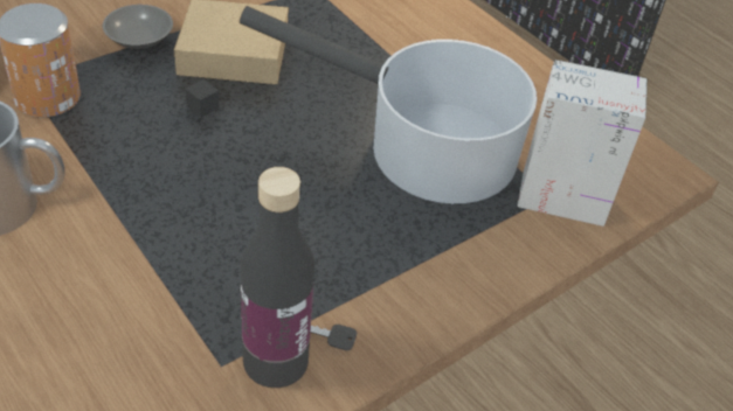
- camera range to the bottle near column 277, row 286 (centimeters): 73.1
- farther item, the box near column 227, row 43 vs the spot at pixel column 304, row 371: box near column 227, row 43
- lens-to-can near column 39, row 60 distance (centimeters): 99.0
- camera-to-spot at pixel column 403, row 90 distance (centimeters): 108.2
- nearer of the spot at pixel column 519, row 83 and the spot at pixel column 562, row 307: spot at pixel column 519, row 83
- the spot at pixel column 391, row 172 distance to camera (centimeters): 101.9
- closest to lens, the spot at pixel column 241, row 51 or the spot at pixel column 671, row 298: spot at pixel column 241, row 51
